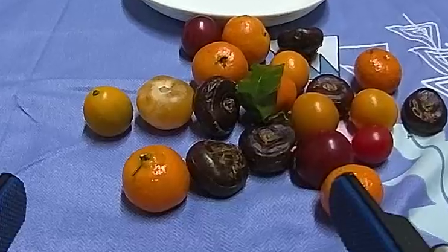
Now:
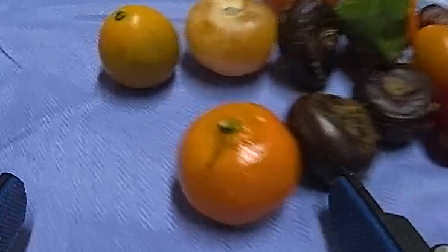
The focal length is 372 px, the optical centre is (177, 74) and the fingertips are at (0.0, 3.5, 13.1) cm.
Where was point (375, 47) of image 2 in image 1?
[257, 111]
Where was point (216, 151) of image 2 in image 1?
[137, 168]
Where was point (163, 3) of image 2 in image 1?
[130, 80]
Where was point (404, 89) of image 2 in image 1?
[272, 137]
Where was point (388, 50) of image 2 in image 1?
[263, 113]
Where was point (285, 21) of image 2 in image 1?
[196, 96]
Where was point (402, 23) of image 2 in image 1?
[272, 96]
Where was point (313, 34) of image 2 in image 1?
[212, 104]
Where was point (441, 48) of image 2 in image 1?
[311, 108]
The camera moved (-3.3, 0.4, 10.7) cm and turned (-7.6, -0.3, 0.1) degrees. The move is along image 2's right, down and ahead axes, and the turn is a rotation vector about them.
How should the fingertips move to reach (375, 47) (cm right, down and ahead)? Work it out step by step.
Same point in image 1: (257, 111)
Lens distortion: too large to triangulate
Estimated depth ≈ 15.1 cm
Right of the camera ≈ 8.9 cm
Down from the camera ≈ -1.2 cm
Offset = (right, down, depth) - fingertips = (8.9, -1.2, 15.1) - (0.0, 3.5, 13.1) = (8.9, -4.7, 2.0) cm
Between the fingers? no
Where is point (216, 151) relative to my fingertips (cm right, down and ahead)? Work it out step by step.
Same point in image 1: (137, 168)
Lens distortion: small
With the camera's turn undone = (137, 168) rotated by (7.6, 0.3, -0.1) degrees = (140, 117)
Disparity in x = 140 - 216 = -76 px
Pixels from centre = 140 - 177 = -37 px
Depth = (focal length × move right - pixels from centre × move ahead) / disparity = (372 × (-3.3) - (-37) × 10.7) / (-76) = (-1227.6 - (-395.9)) / (-76) = -831.7 / (-76) = 10.9 cm
Right of the camera = (x - centre x) × depth / focal length = (216 - 177) × 10.9 / 372 = 1.1 cm
Down from the camera = (y - centre y) × depth / focal length = (151 - 74) × 10.9 / 372 = 2.3 cm
Offset = (right, down, depth) - fingertips = (1.1, 2.3, 10.9) - (0.0, 3.5, 13.1) = (1.1, -1.2, -2.2) cm
Between the fingers? maybe
